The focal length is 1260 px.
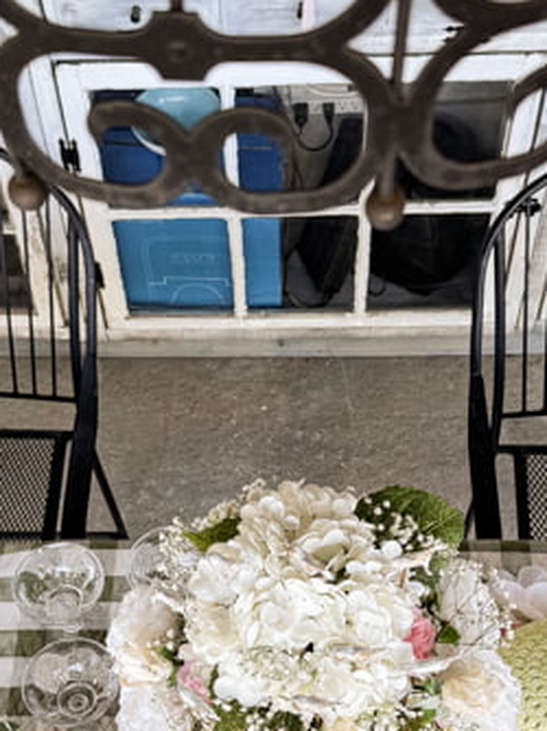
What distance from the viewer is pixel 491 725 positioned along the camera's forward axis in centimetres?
116

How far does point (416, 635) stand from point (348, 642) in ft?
0.38

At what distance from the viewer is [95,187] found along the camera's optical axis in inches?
27.7

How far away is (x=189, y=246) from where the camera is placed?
2736mm

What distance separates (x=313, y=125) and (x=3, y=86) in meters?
1.83

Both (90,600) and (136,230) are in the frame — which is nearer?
(90,600)

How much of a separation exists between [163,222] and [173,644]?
5.34ft

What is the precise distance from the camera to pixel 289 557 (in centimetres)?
106

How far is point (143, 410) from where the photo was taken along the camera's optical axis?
9.49 ft

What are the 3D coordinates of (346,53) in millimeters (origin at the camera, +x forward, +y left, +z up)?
(641, -36, 153)

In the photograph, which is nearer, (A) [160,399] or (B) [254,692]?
(B) [254,692]

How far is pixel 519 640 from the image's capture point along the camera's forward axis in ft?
4.70

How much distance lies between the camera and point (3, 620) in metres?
1.63

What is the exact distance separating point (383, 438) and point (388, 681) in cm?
181

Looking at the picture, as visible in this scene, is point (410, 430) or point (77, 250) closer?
point (77, 250)

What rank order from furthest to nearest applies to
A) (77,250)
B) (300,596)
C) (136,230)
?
1. (136,230)
2. (77,250)
3. (300,596)

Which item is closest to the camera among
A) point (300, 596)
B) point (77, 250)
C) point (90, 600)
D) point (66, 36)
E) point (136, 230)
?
point (66, 36)

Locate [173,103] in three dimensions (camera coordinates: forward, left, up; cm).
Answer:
(234, 18, 47)

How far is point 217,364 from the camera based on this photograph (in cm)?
298

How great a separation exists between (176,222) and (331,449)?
0.61 m

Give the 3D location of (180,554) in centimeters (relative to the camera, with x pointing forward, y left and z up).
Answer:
(116, 9, -18)

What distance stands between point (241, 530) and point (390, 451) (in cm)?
175

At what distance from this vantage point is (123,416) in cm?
289
